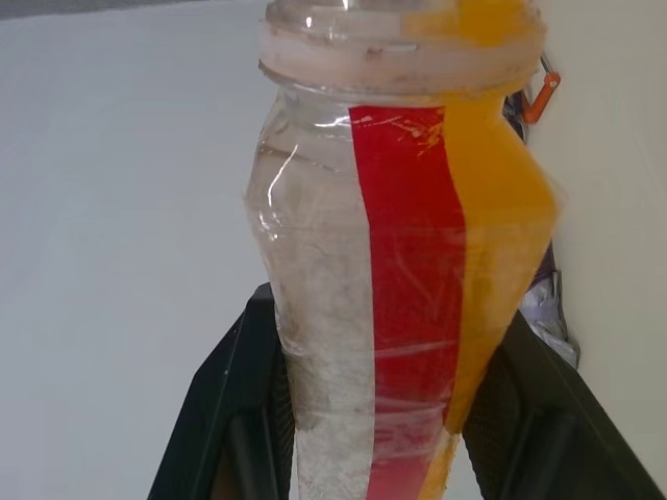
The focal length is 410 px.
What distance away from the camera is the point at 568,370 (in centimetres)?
6.4

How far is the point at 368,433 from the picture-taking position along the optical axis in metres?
0.074

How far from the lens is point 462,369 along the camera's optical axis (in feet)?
0.215

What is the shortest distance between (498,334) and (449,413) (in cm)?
1.7

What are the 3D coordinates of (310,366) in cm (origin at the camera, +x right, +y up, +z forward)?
(-0.4, -1.9, 6.7)

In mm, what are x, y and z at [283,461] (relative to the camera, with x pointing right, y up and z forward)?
(-9, -37, 72)

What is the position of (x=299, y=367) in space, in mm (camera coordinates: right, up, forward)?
(-6, -19, 69)

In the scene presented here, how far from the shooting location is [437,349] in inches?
2.46

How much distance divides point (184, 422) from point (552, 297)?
0.426m

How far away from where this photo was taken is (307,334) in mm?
65

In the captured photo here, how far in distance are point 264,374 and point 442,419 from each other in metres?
0.033

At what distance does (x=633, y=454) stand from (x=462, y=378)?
0.026 m

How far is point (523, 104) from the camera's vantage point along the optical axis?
453mm

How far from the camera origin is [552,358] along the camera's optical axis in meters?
0.065

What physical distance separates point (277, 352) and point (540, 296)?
40.4cm

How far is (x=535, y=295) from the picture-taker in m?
0.410

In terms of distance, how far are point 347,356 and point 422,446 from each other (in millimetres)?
27

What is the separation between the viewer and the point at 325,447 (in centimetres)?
7.9
